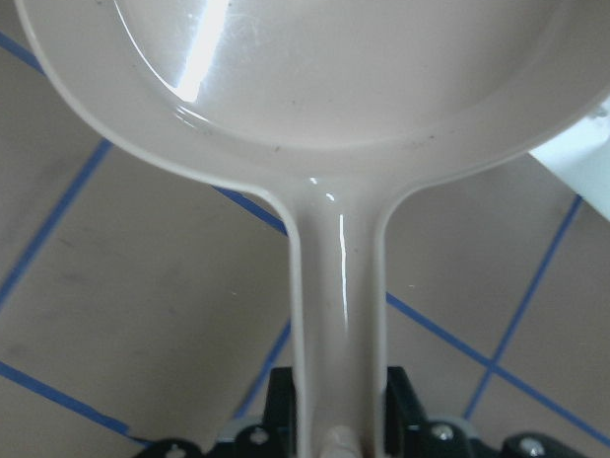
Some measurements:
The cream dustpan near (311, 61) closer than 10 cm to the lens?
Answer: no
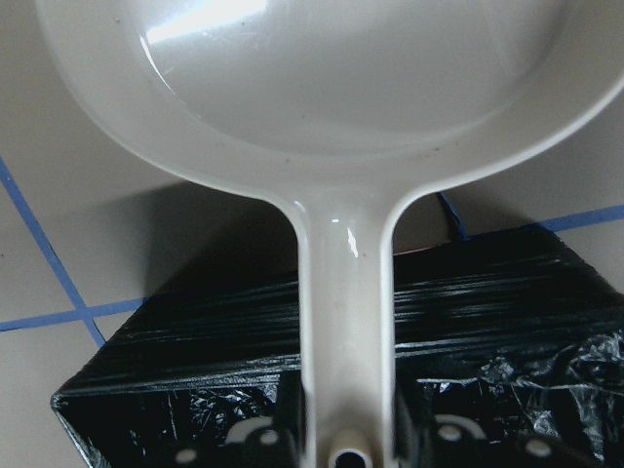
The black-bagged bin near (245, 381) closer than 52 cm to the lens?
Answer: yes
